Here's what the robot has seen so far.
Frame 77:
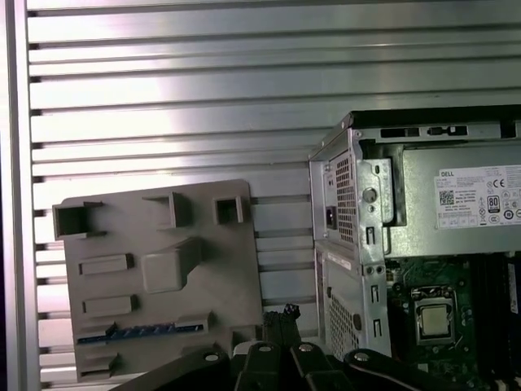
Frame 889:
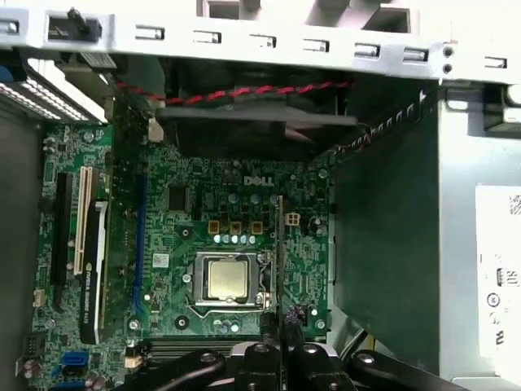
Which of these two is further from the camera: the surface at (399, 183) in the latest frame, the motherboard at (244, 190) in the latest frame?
the motherboard at (244, 190) in the latest frame
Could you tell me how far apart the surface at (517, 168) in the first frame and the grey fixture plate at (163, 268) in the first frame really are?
10.4 inches
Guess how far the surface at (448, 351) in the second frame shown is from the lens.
5.7 inches
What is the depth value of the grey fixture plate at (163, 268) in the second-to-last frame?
9.1 inches
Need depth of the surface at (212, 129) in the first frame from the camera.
15.1 inches
